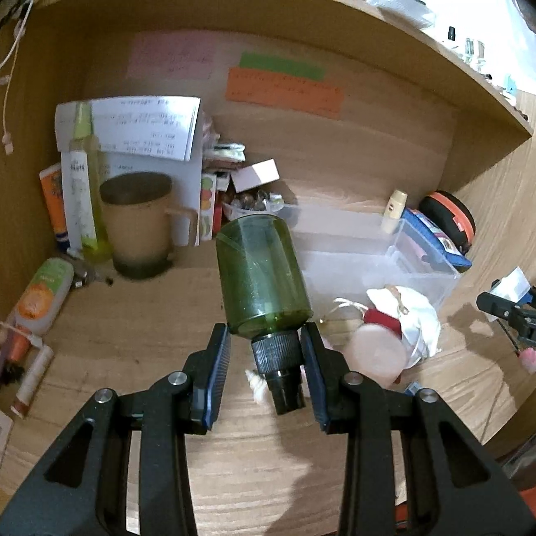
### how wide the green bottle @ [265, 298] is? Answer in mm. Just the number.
37

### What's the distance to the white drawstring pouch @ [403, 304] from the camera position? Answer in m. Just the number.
0.239

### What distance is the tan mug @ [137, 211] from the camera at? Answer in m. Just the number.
0.240

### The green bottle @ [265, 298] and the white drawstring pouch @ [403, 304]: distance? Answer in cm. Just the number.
20.4

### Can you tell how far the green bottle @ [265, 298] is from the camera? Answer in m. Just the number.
0.102

